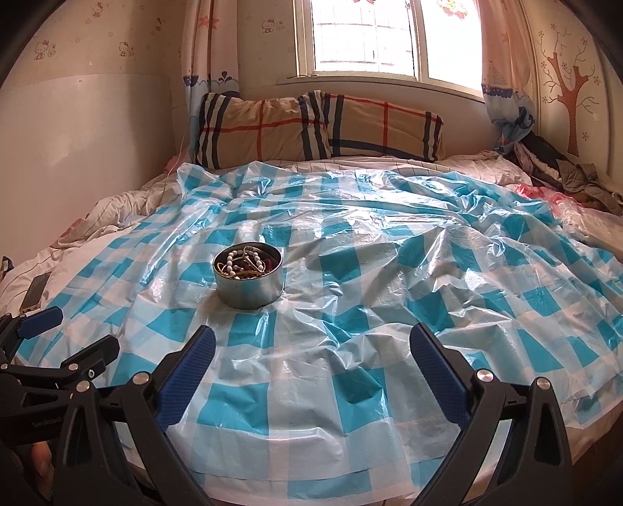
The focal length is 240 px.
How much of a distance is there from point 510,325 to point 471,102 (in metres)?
1.361

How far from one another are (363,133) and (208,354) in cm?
106.9

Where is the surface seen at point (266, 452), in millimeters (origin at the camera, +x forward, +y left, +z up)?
(126, 32, -134)

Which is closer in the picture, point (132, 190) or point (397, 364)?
point (397, 364)

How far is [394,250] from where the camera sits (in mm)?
316

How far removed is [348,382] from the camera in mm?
183

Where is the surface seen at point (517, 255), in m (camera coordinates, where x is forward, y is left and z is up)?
(0.305, -0.358, 0.010)

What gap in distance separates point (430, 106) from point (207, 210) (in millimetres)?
1161

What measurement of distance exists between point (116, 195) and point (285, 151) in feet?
2.336

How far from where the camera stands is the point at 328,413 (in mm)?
159

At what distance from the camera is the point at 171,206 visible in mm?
633

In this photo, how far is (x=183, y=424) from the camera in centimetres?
13.2

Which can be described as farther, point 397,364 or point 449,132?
point 449,132

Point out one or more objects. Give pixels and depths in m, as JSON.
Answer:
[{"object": "jewelry", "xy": [245, 265], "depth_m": 0.340}]

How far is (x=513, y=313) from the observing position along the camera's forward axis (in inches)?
8.67

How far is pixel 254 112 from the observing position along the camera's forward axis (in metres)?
0.910

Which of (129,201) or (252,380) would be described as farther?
(129,201)

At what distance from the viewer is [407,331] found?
0.235 m
